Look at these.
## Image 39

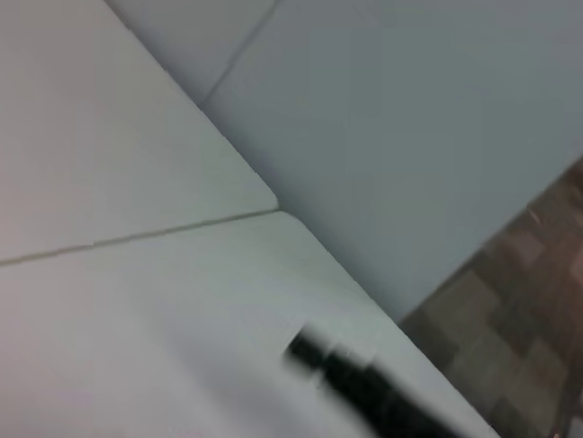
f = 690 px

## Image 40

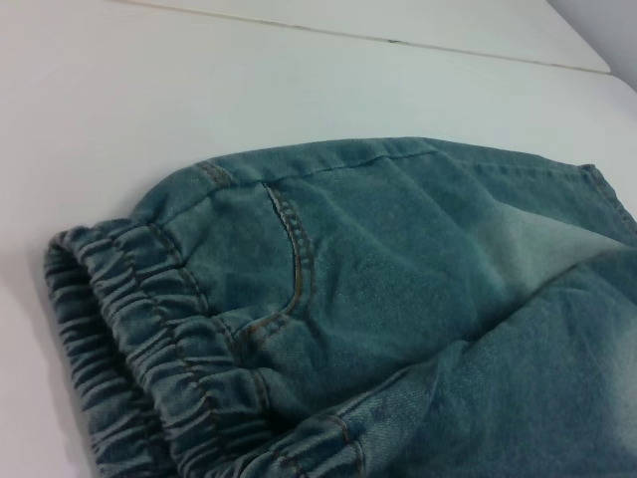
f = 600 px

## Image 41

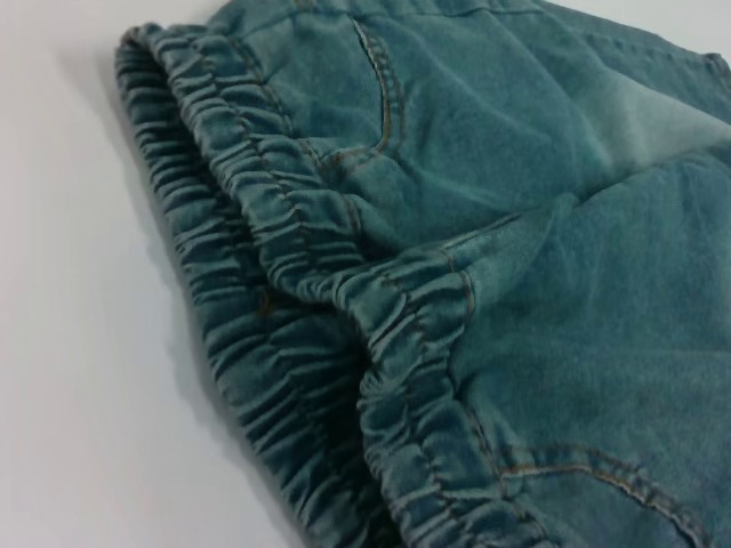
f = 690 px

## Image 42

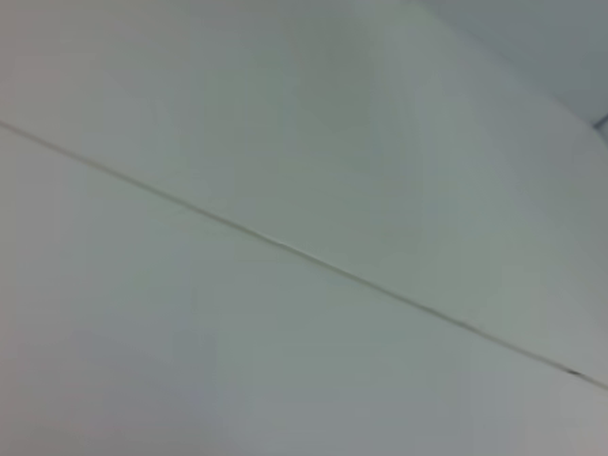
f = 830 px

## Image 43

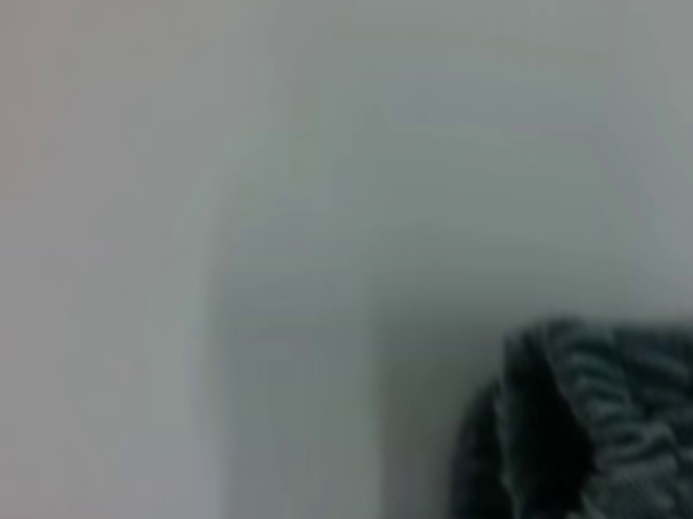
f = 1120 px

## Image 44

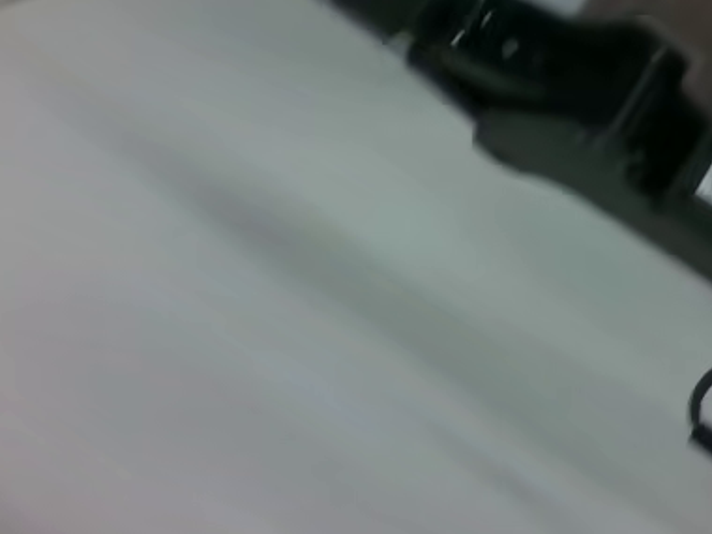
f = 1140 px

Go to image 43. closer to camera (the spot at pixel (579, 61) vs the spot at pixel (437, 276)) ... the spot at pixel (437, 276)
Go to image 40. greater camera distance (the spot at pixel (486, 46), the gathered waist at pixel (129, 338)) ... the spot at pixel (486, 46)
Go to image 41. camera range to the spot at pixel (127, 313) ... 19.6 cm
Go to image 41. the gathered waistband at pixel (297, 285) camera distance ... 21.4 cm
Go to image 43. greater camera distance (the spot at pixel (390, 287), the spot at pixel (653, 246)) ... the spot at pixel (653, 246)
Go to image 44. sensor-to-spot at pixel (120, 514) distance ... 33.7 cm
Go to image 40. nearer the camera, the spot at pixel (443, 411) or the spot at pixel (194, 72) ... the spot at pixel (443, 411)
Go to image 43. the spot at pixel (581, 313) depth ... 26.8 cm
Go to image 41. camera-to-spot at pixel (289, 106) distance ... 25.9 cm
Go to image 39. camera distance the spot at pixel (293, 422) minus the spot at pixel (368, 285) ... -28.0 cm
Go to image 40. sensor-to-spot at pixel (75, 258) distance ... 23.2 cm
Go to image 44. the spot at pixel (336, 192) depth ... 51.3 cm
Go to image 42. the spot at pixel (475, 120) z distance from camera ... 82.3 cm
